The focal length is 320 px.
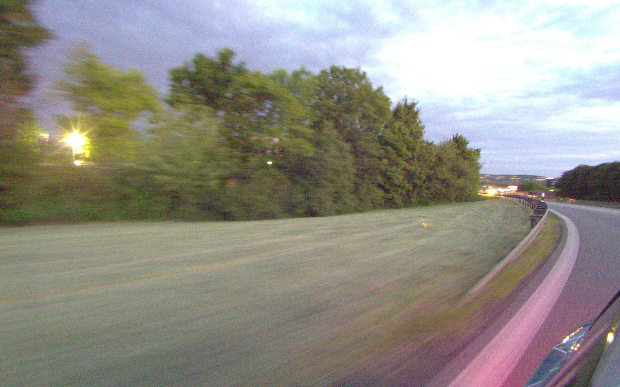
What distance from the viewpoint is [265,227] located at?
12.3 m

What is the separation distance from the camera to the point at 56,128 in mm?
18204

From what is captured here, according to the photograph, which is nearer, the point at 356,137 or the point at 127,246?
the point at 127,246

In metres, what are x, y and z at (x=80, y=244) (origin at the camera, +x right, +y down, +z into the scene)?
(-5.88, 1.37, 8.37)

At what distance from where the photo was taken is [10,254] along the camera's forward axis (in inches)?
276

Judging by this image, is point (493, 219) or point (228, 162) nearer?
point (493, 219)

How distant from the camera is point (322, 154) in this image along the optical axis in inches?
846

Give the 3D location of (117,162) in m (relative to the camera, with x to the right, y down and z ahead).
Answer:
(-10.26, -1.45, 17.50)

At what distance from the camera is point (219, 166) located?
1901 cm

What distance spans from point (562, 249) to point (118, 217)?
18125 millimetres

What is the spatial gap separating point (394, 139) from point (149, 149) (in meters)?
21.3

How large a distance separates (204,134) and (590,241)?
18.5 metres

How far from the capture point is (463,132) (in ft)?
141

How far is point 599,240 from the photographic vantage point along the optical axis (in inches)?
373

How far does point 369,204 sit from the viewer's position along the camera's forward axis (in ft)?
84.2

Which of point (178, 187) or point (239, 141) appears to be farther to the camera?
point (239, 141)

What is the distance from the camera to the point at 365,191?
25.2 meters

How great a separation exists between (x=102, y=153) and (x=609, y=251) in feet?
72.8

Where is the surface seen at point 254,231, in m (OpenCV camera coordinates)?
(-1.77, 1.41, 11.18)

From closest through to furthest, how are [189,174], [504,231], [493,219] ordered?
1. [504,231]
2. [493,219]
3. [189,174]

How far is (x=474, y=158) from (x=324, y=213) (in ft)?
102

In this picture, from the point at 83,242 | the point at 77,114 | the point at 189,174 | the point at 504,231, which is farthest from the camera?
the point at 77,114

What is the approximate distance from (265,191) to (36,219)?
10877mm
